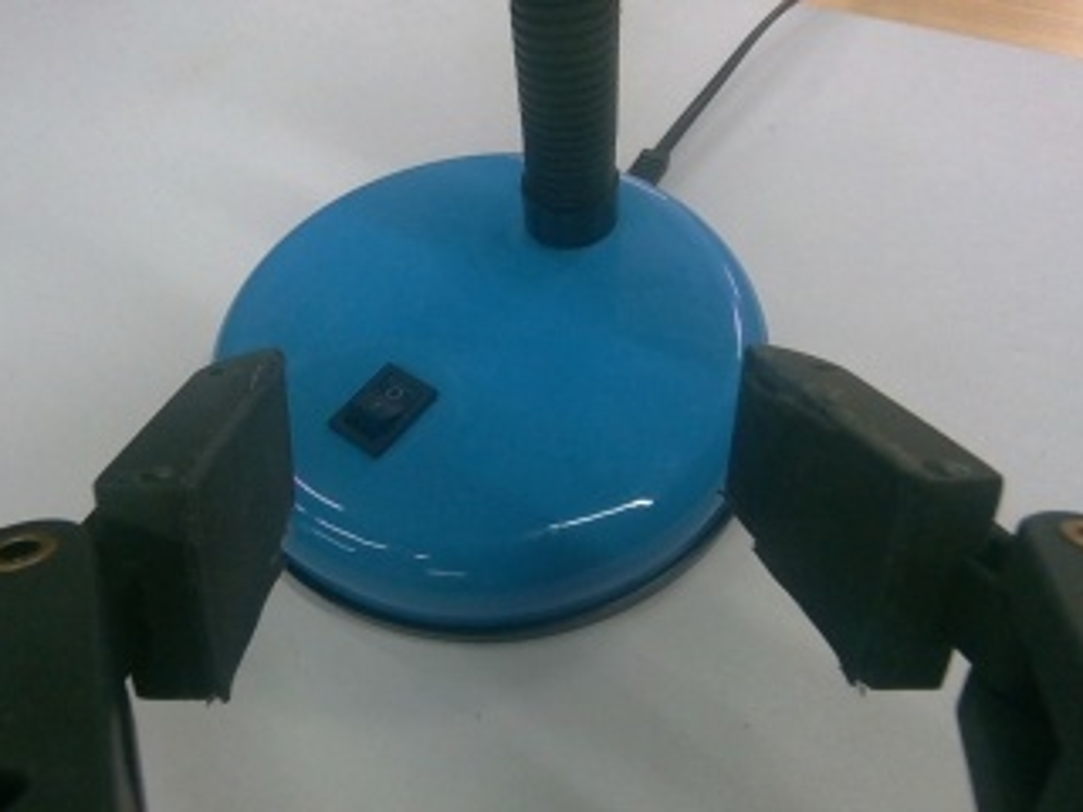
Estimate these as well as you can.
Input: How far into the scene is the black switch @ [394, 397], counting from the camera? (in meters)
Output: 0.167 meters
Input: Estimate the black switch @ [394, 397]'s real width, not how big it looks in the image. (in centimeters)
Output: 1.9 centimeters
